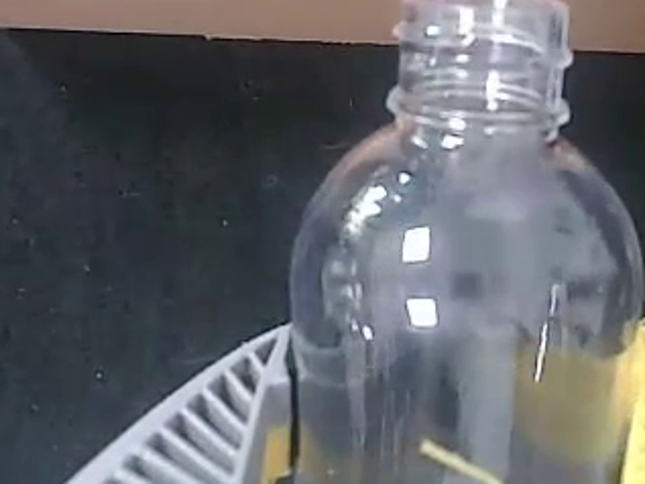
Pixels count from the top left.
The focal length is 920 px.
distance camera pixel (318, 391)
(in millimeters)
110 millimeters.
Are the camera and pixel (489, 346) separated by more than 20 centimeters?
No.
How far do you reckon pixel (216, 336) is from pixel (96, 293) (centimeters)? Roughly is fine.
3 centimeters.
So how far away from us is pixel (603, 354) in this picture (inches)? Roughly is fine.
4 inches.
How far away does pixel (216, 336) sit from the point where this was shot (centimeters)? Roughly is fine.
21 centimeters.
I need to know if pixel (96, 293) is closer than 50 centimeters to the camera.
Yes.
